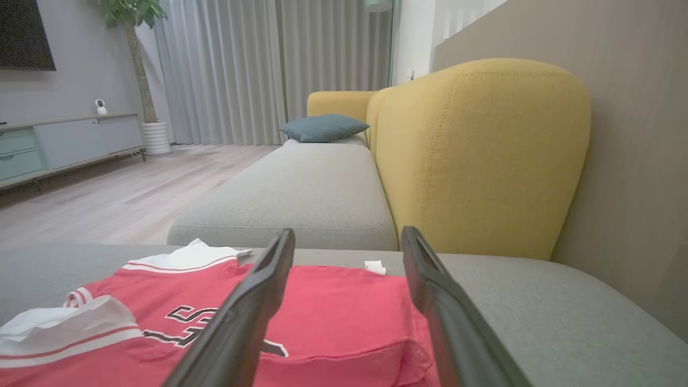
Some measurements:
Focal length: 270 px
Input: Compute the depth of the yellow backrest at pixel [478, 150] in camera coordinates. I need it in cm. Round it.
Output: It's 46 centimeters away.
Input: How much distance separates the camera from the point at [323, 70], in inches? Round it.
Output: Looks like 132 inches.
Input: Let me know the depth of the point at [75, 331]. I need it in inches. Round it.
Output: Estimated at 9 inches.
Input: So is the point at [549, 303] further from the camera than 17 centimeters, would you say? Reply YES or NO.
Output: YES
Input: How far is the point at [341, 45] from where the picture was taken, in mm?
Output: It's roughly 3239 millimeters from the lens.
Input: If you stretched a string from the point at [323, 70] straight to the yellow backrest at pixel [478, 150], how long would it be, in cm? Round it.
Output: roughly 341 centimeters
